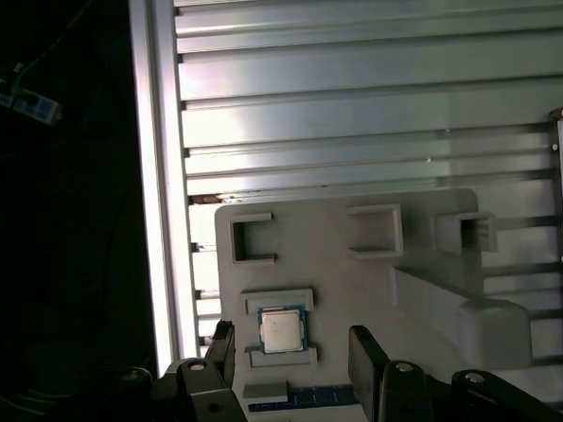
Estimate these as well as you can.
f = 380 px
Measure the point at (307, 44) to the pale grey fixture plate at pixel (354, 288), straight line. In millimeters, please. Reply in plain English.
Looks like 207 mm.
Locate the cpu and estimate the distance from the camera (millimeters).
(280, 330), 295 mm
